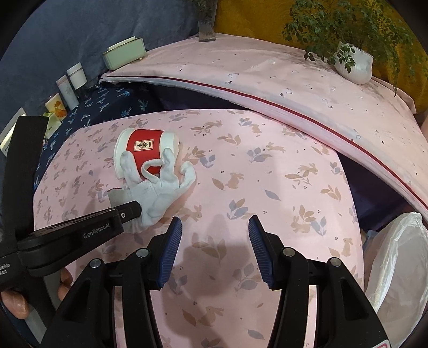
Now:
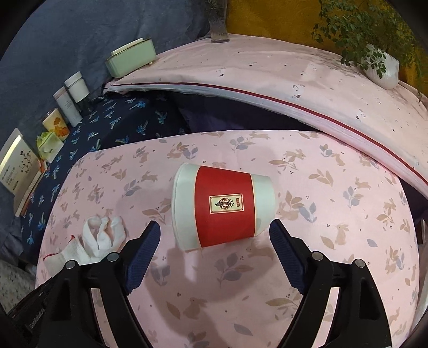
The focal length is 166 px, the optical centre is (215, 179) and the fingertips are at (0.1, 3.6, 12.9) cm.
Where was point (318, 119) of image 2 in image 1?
[244, 98]
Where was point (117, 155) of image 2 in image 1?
[99, 128]
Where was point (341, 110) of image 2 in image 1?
[267, 90]
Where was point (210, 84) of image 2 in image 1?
[171, 77]
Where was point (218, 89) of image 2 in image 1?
[175, 81]
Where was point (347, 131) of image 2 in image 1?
[271, 106]
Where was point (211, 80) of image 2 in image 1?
[172, 74]
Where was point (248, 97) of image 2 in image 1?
[194, 86]
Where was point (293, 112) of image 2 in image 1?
[224, 95]
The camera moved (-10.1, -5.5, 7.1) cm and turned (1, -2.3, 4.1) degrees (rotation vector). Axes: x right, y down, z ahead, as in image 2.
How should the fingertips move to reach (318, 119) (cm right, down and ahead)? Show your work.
Same point in image 1: (244, 98)
Lens distortion: too large to triangulate
Estimated depth ~ 20.0 cm
Right of the camera ~ 15.5 cm
Down from the camera ~ -9.0 cm
Offset = (right, down, depth) - fingertips = (15.5, -9.0, 20.0) - (0.1, 3.6, 12.9) = (15.4, -12.6, 7.1) cm
Is that point where the fingertips would close? no
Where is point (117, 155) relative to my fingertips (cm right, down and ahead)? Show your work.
Same point in image 1: (99, 128)
Lens distortion: too large to triangulate
Estimated depth ~ 26.8 cm
Right of the camera ~ -18.2 cm
Down from the camera ~ -4.6 cm
Offset = (right, down, depth) - fingertips = (-18.2, -4.6, 26.8) - (0.1, 3.6, 12.9) = (-18.3, -8.2, 13.9) cm
Is that point where the fingertips would close? no
